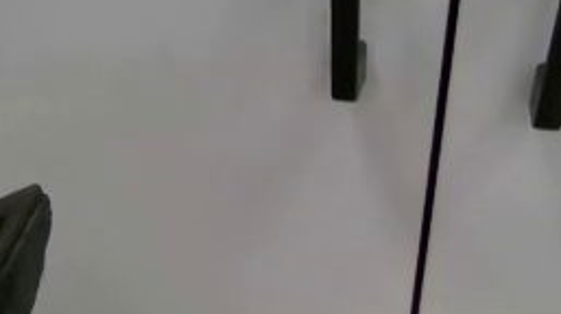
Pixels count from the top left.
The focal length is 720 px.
- measured depth of pixel (88, 105) (centimetres): 35.2
- camera depth of pixel (391, 35) (centimetres): 29.4
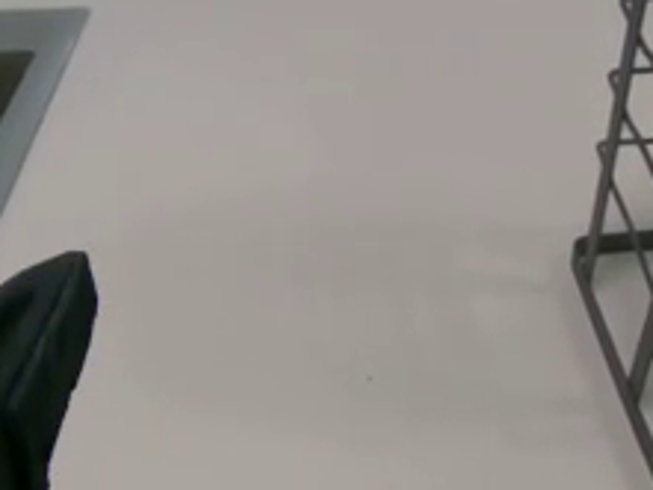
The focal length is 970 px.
- measured depth of pixel (246, 349) (centimetres): 39.7
- camera depth of pixel (175, 119) (centimetres): 54.8
